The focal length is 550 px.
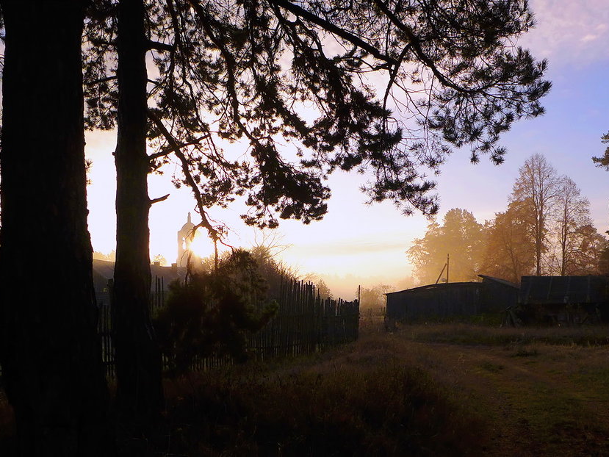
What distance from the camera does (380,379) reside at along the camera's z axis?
748 cm

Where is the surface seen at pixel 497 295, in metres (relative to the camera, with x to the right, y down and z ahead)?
(12.95, 4.51, 35.85)

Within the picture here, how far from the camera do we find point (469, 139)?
7989mm

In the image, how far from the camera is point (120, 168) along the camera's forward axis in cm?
681

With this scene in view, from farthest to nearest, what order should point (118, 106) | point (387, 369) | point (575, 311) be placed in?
point (575, 311)
point (387, 369)
point (118, 106)

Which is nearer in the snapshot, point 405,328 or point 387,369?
point 387,369

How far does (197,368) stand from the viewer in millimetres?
9528

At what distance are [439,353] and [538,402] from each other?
713 cm

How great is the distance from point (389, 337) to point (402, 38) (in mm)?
13215

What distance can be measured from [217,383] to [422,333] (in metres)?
18.4

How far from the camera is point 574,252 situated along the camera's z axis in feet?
148

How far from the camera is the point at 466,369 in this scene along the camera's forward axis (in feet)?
39.9

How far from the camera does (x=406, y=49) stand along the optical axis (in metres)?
7.38

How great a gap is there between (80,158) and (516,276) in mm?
50715

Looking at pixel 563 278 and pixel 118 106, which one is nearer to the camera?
pixel 118 106

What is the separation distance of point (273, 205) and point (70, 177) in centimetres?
494

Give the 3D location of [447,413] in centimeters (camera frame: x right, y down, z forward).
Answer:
(179, 231, 672)

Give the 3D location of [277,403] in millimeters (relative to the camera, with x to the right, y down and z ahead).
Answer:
(-305, 2009, 6328)

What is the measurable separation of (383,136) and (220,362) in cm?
537

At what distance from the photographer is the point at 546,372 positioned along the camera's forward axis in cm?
1156

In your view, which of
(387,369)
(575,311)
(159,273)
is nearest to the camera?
(387,369)

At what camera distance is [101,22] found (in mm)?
8706

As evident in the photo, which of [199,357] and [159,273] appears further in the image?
[159,273]
